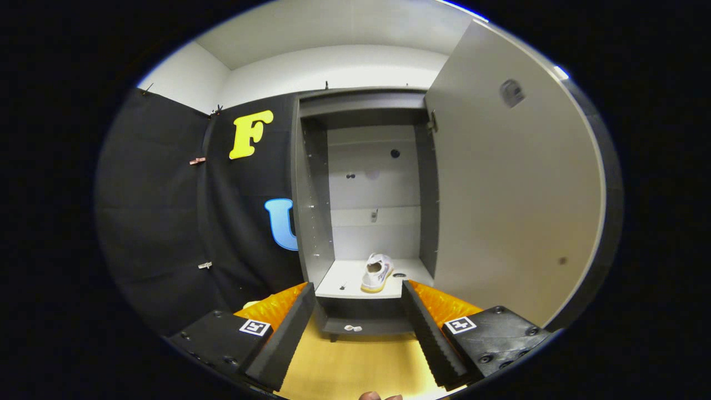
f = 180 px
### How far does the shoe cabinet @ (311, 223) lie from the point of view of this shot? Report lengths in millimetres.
484 millimeters

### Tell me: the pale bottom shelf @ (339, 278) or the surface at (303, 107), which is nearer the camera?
the surface at (303, 107)

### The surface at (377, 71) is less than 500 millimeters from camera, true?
no

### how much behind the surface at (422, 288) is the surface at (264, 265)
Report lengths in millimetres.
666 millimeters

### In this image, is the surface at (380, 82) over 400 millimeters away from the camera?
yes

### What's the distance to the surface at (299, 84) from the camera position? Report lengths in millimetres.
760 millimeters

